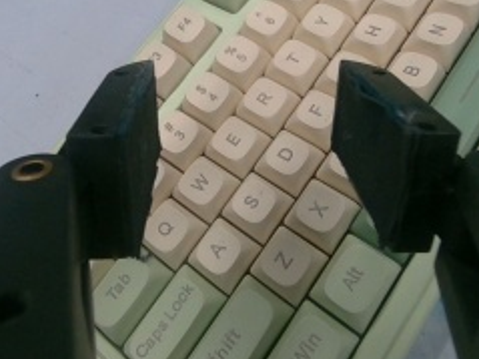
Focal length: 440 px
The span of one of the letter keys from edge to edge is 1.7 cm.
